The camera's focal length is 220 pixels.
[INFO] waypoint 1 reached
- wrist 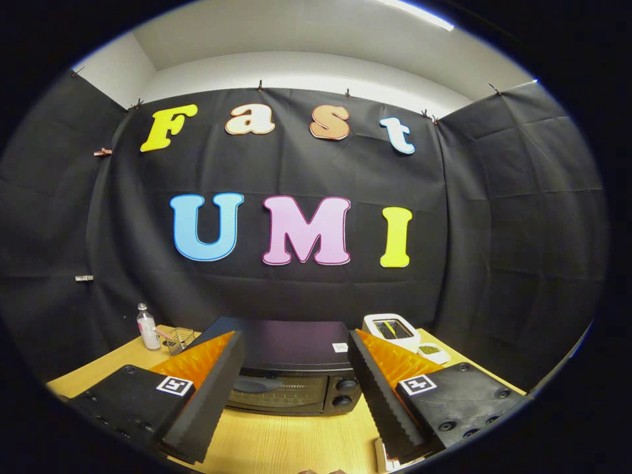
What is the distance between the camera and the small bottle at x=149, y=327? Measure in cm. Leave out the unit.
43.8
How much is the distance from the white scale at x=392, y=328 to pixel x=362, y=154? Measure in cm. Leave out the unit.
85.4
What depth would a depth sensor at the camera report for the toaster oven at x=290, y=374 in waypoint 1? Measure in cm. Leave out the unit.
26.2
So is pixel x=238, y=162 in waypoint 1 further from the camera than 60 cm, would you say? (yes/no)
Yes
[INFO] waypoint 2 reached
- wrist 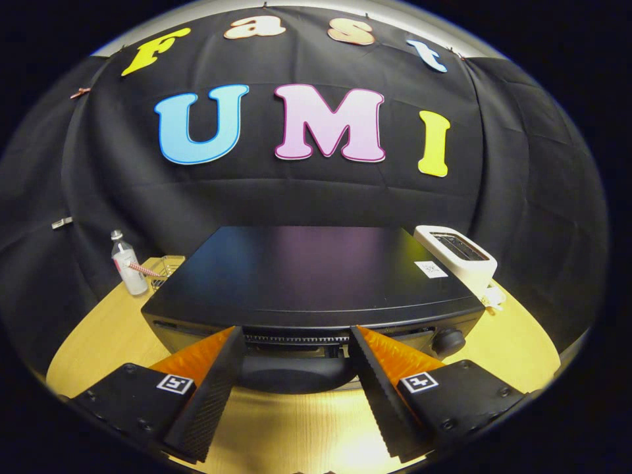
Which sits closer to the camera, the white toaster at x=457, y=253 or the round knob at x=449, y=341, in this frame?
round knob
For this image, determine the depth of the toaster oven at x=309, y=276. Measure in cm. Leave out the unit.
20.2
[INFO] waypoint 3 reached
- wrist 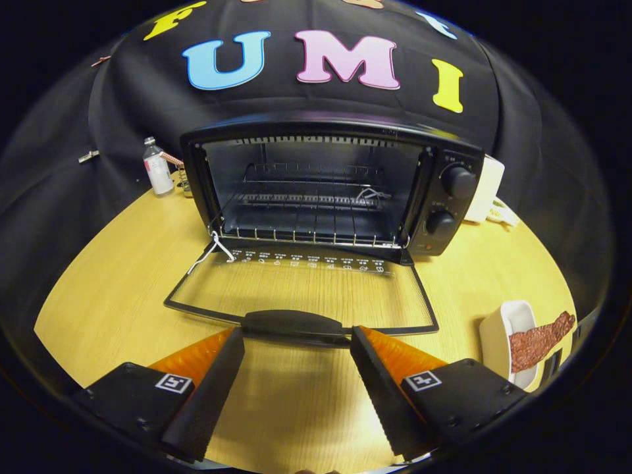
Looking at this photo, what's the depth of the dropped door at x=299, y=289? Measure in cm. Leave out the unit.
24.8
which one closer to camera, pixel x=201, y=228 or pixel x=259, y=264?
pixel x=259, y=264
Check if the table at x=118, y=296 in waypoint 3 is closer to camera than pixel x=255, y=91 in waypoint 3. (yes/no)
Yes
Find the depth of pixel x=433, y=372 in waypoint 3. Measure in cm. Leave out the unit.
6.6
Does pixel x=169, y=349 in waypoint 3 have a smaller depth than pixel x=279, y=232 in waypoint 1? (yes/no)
Yes
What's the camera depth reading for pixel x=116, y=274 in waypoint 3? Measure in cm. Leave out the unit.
24.9
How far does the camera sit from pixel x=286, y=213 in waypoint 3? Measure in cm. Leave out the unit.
30.9
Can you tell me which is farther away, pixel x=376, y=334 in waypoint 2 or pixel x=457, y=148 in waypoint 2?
pixel x=457, y=148 in waypoint 2
